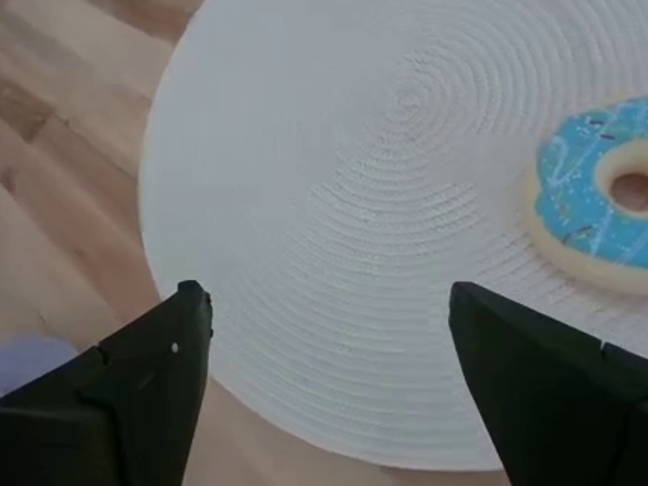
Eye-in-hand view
* **distance, fingertips to the blue-iced donut at pixel 647,190:** 16.5 cm
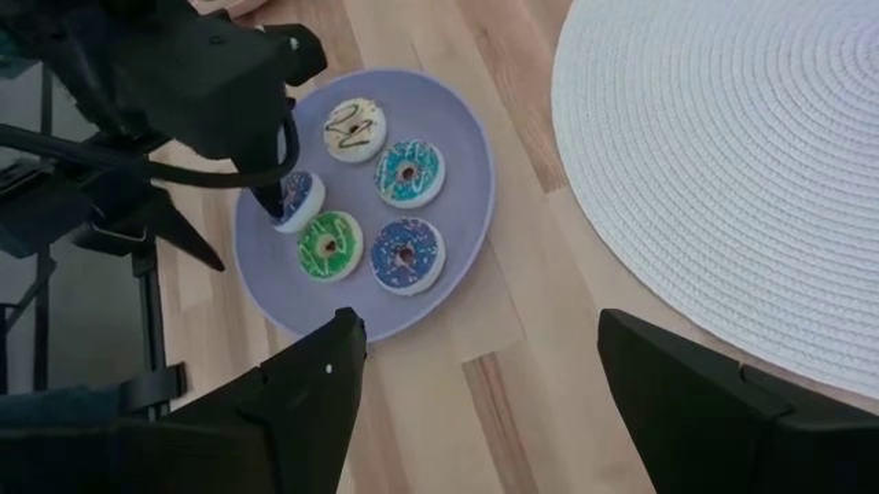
* **distance, fingertips to the purple plate at pixel 460,192:** 19.2 cm
